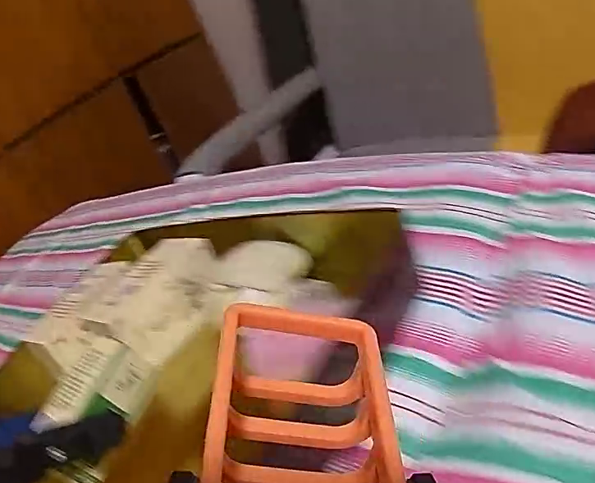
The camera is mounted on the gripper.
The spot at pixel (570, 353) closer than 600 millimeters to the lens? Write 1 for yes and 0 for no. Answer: 1
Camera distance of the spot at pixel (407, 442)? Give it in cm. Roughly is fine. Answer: 22 centimeters.
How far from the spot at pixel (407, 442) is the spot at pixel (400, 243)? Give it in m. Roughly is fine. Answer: 0.10 meters.
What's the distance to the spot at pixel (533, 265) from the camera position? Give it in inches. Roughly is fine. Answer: 11 inches.
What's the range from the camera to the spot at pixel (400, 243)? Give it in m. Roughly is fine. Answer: 0.27 meters.
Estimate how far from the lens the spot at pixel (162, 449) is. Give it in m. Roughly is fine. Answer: 0.27 meters.
